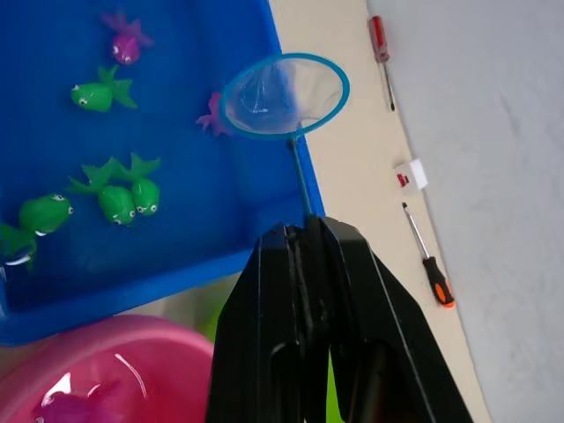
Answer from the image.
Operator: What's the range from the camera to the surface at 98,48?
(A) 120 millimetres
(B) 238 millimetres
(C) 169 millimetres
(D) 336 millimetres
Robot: (B)
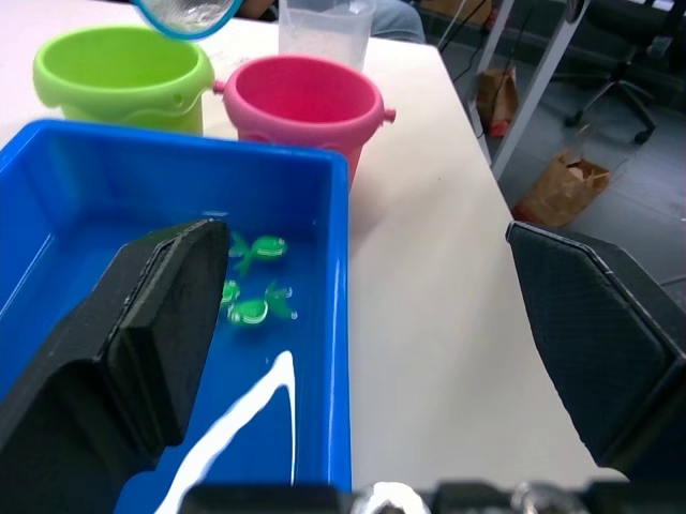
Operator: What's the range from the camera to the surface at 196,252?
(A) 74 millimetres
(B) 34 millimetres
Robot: (A)
